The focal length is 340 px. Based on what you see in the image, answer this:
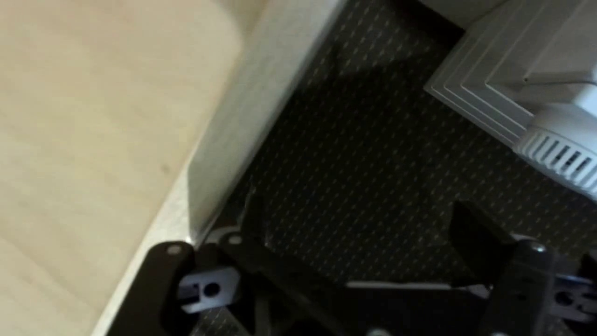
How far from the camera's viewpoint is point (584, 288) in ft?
0.363

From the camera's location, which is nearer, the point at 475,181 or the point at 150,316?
the point at 150,316

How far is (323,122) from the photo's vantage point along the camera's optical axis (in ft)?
2.749

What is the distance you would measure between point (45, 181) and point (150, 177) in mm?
46

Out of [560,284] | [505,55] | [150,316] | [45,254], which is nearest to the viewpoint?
[150,316]

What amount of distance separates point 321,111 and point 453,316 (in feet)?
2.510

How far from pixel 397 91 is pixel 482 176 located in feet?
0.961

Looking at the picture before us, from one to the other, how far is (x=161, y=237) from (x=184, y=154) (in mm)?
37

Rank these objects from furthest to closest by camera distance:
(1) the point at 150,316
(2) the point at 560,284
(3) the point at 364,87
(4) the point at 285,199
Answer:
(4) the point at 285,199, (3) the point at 364,87, (2) the point at 560,284, (1) the point at 150,316

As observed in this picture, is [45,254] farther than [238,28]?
Yes

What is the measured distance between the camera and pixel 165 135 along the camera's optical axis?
130 millimetres

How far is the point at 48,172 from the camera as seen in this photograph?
5.47 inches

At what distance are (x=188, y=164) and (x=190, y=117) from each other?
0.70 inches

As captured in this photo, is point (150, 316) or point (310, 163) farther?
point (310, 163)

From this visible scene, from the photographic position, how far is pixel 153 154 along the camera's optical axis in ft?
0.433

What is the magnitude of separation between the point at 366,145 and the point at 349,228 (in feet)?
0.740

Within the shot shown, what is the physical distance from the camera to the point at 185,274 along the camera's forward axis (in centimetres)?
10.2

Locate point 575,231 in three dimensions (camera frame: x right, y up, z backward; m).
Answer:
(0.665, -0.147, -0.821)

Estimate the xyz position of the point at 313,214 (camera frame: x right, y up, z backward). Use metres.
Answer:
(0.040, -0.118, -0.901)

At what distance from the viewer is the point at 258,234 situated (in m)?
0.129

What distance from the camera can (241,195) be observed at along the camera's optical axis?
3.010ft

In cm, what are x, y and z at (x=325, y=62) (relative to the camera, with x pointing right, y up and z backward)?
(6.3, 25.0, -79.5)

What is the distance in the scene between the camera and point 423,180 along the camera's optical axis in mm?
842
